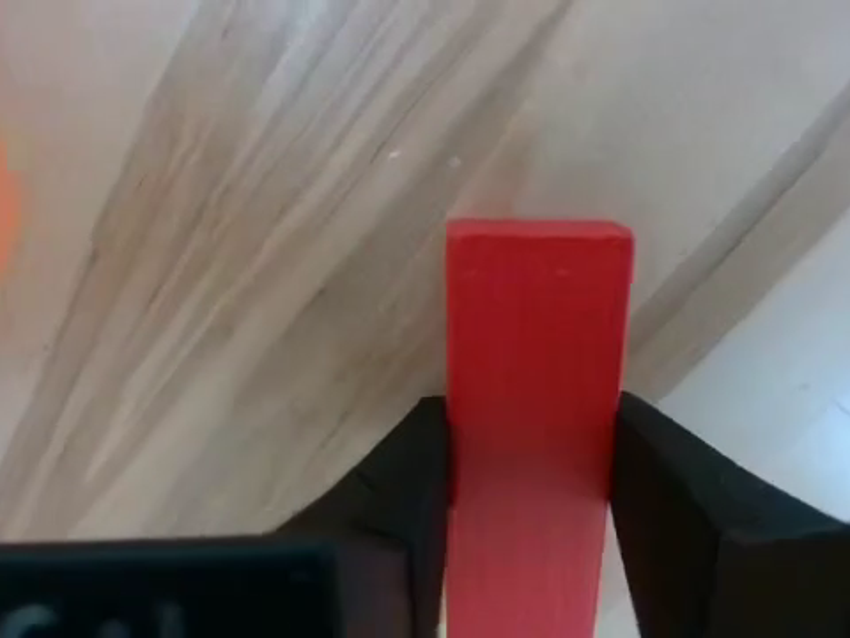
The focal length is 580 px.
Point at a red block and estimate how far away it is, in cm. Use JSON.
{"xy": [537, 272], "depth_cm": 8.7}
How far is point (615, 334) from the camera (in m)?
0.090
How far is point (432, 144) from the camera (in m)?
0.095
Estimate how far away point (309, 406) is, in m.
0.111
